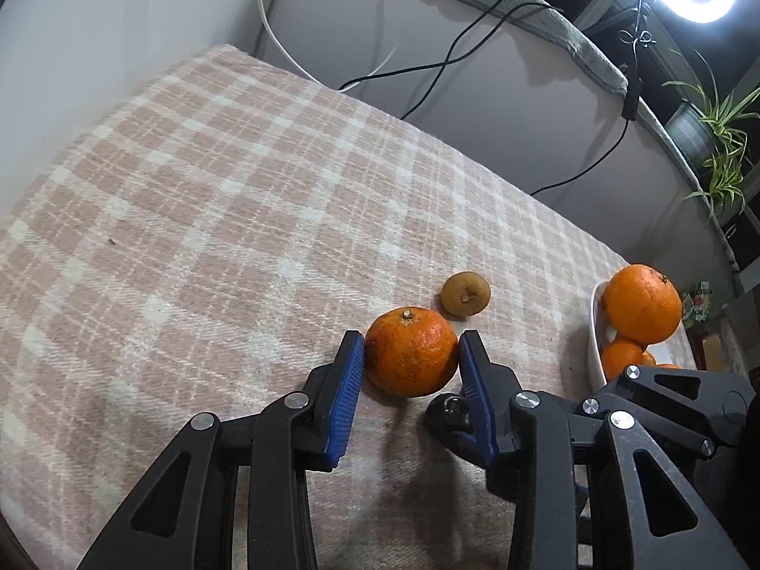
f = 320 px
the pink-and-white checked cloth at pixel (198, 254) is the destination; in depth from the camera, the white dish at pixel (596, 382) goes closer
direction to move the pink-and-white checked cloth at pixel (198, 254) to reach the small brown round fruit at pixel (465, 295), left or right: right
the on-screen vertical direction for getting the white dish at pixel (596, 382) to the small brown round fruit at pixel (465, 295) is up
